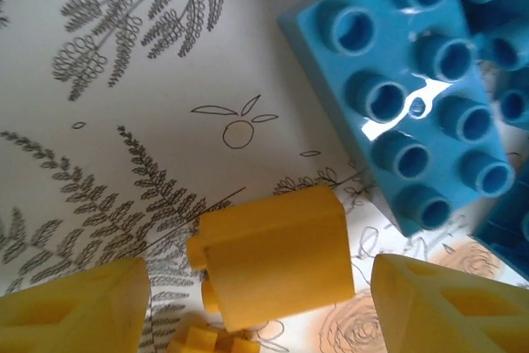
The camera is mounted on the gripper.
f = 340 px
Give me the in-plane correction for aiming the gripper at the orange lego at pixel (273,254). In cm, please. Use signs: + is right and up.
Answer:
(+0.3, +0.8)
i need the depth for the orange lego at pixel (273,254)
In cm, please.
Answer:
8.9
